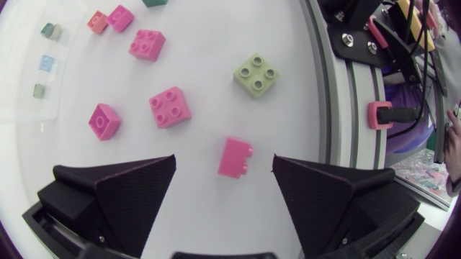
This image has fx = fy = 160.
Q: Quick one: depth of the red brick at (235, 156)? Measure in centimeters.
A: ~12.9 cm
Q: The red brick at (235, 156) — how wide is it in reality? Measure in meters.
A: ~0.021 m
